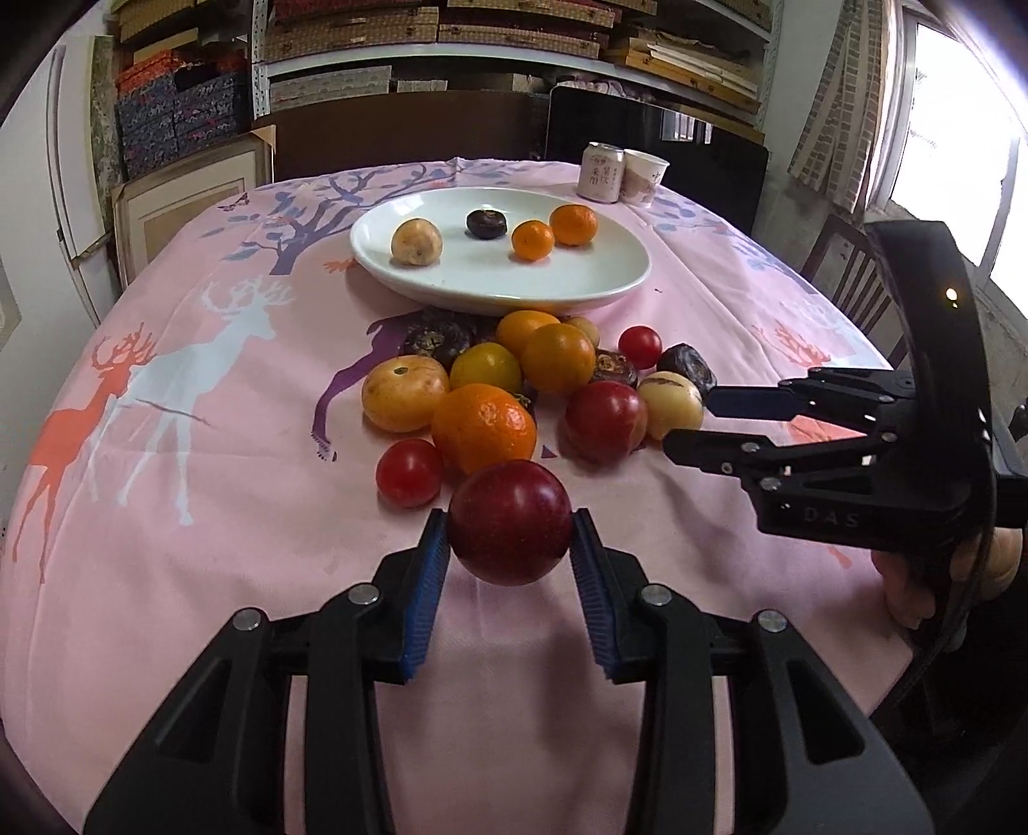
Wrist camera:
Measured from the camera, the can is 479 millimeters away.
From the viewpoint of this photo, the paper cup is 483 millimeters away.
The span of the dark red plum from edge to edge is 35 millimeters.
Comparing the white plate with the pink tablecloth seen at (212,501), the object at greater depth is the white plate.
The small red tomato has a width of 29 millimeters.
Of the dark red plum and the small red tomato, the one with the larger depth is the small red tomato.
